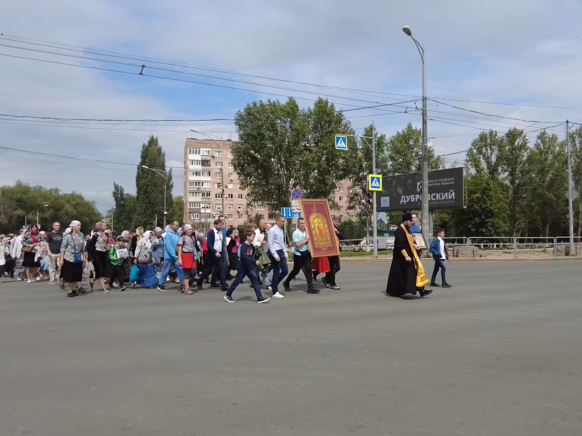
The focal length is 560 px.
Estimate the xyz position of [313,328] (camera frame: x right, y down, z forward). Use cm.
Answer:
(35, 172, 871)

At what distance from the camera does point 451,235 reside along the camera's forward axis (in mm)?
60733

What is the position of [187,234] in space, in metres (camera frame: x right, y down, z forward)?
(-2.58, 0.41, 14.21)

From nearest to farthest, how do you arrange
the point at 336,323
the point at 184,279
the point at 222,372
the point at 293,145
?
1. the point at 222,372
2. the point at 336,323
3. the point at 184,279
4. the point at 293,145

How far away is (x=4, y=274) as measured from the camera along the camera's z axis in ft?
73.4

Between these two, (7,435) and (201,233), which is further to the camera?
(201,233)

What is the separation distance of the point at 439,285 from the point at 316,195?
42.5 m

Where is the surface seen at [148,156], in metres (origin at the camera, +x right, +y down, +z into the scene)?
(-19.04, -8.21, 76.36)

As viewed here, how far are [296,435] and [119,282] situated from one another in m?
12.7

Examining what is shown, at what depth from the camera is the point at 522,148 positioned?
65.9 m

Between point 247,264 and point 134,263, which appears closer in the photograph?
point 247,264

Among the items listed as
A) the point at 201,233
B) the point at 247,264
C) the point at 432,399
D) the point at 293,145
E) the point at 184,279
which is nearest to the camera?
the point at 432,399

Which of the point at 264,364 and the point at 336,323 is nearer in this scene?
the point at 264,364

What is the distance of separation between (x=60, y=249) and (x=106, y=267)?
7.28ft

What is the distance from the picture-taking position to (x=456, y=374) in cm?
591

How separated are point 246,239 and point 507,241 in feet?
154

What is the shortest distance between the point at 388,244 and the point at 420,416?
147 feet

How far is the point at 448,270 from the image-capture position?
20872mm

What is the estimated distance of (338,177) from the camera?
189ft

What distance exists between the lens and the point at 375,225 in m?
32.5

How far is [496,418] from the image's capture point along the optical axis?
4519mm

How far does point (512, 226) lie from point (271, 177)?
33.3 m

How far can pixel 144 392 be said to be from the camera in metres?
5.41
